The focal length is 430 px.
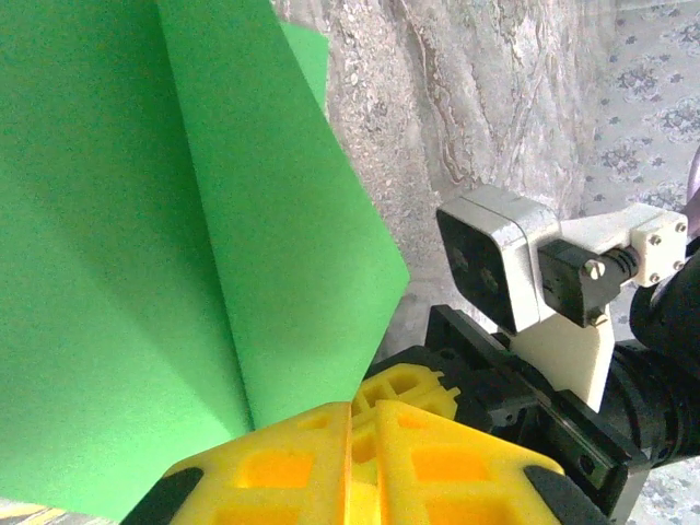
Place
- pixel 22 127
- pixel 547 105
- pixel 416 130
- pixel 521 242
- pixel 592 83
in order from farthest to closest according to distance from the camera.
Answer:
pixel 592 83 > pixel 547 105 > pixel 416 130 > pixel 521 242 > pixel 22 127

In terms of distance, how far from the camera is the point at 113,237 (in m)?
0.088

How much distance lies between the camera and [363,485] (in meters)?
0.128

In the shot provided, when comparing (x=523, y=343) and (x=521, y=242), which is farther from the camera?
(x=523, y=343)

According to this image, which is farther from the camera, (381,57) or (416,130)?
(416,130)

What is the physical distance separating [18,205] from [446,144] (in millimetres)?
186

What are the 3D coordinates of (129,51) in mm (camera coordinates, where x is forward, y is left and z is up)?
(85, 45, 42)

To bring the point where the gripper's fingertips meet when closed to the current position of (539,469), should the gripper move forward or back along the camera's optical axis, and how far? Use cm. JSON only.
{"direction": "back", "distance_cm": 3.2}

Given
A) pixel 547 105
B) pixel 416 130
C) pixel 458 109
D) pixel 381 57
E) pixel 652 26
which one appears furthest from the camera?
pixel 652 26

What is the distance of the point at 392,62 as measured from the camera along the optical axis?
0.167 meters

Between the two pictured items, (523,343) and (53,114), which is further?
(523,343)

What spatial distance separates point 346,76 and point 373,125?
24 mm

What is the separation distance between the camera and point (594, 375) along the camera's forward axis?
13.9 cm

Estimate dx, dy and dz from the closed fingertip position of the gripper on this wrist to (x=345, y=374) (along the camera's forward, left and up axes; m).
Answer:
(0.017, 0.004, 0.006)

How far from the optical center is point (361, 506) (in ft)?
0.422

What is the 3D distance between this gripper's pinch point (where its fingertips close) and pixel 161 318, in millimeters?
53

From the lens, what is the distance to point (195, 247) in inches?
4.15

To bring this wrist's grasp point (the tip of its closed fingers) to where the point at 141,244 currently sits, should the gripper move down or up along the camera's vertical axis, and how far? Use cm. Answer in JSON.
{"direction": "up", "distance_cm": 3.9}

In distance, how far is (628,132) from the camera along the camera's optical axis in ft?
1.996

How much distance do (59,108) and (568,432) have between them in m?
0.161

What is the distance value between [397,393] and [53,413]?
0.112 m

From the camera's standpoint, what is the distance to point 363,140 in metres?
0.162

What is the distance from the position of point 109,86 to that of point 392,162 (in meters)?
0.117

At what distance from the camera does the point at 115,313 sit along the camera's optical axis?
0.301 ft

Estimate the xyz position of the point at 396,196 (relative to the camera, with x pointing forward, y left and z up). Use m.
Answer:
(0.188, -0.018, 0.029)

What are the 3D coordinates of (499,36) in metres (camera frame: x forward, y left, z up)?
(0.249, -0.084, 0.133)
